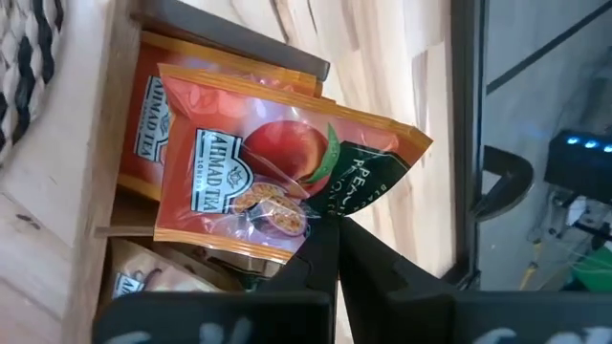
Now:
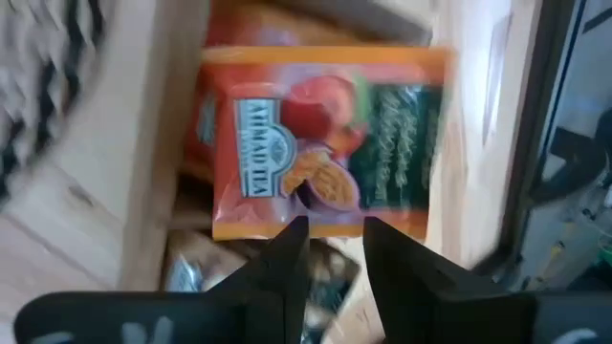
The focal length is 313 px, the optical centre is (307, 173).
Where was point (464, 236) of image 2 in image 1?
[420, 252]
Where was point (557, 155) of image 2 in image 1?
[491, 171]
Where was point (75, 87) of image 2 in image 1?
[24, 118]
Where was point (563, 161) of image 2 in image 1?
[499, 177]
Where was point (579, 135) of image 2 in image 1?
[505, 152]
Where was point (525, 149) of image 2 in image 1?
[462, 166]
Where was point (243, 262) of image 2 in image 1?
[182, 268]
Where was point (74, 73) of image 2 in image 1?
[24, 105]
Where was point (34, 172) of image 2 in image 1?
out of view
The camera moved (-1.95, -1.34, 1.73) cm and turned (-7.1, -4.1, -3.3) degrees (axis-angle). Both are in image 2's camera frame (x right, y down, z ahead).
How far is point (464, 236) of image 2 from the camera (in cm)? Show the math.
Match in image 1: (420, 252)
Lens distortion: small
Corrected for the turn = (420, 252) rotated by (7.1, 4.1, 3.3) degrees = (439, 220)
Disparity in x = 439 - 464 = -25 px
Pixels from centre = 439 - 307 = 132 px
Depth = (focal length * move right - pixels from centre * move ahead) / disparity = (313 * (-1.95) - 132 * 1.73) / (-25) = (-610.35 - 228.36) / (-25) = -838.71 / (-25) = 33.5 cm
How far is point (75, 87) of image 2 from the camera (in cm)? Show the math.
Match in image 1: (24, 118)
Lens distortion: small
Corrected for the turn = (24, 118) rotated by (7.1, 4.1, 3.3) degrees = (59, 66)
Disparity in y = 66 - 87 = -21 px
Pixels from centre = 66 - 173 = -107 px
Depth = (focal length * move down - pixels from centre * move ahead) / disparity = (313 * (-1.34) - (-107) * 1.73) / (-21) = (-419.42 - (-185.11)) / (-21) = -234.31 / (-21) = 11.2 cm
